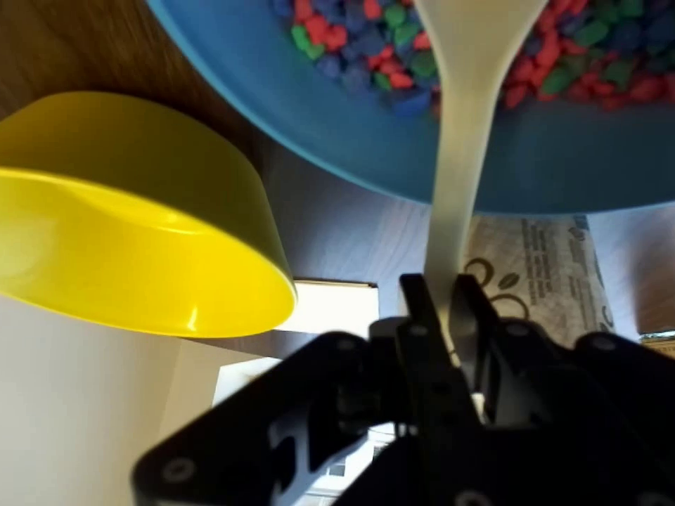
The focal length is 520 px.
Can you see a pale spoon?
Yes
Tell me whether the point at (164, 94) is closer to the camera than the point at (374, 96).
No
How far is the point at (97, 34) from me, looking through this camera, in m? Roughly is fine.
0.20
